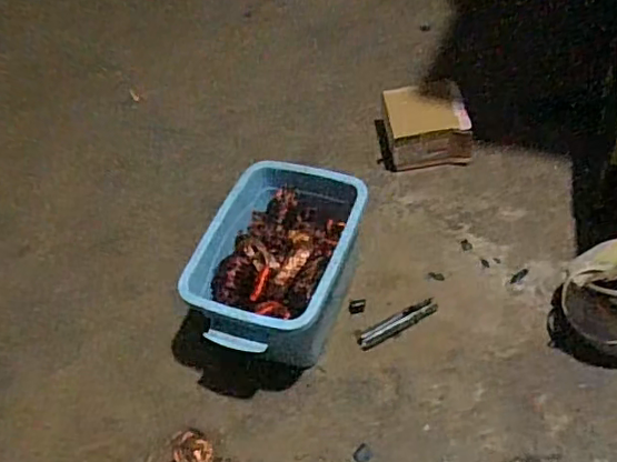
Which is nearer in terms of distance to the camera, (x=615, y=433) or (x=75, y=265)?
(x=615, y=433)

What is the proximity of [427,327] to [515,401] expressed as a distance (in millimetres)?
155

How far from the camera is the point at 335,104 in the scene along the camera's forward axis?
119.5 cm

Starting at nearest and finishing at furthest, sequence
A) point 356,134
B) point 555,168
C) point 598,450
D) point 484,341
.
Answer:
1. point 598,450
2. point 484,341
3. point 555,168
4. point 356,134

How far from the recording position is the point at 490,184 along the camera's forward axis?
1043 millimetres

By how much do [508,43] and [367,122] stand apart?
0.906 ft

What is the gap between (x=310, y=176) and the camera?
90.0 centimetres

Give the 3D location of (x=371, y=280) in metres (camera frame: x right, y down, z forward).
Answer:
(0.098, 0.077, 0.966)

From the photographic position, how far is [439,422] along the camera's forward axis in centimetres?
81.6

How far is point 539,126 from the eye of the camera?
105.1 cm

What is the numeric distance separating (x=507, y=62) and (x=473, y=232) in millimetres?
305

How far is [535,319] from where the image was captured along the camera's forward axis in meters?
0.879

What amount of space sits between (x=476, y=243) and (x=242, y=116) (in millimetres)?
530

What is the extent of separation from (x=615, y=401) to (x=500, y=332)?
0.167m

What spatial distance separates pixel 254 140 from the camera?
1.187 metres

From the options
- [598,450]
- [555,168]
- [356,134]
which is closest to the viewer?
[598,450]

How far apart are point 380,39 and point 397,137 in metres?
0.240

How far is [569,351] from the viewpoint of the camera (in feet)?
2.739

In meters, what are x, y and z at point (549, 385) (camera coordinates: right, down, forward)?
(0.319, 0.205, 0.817)

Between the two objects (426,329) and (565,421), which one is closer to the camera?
(565,421)

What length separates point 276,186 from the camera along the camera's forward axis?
91.9 centimetres

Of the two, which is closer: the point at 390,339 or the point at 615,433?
the point at 615,433

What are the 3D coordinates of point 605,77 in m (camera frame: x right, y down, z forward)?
(0.459, -0.238, 0.956)
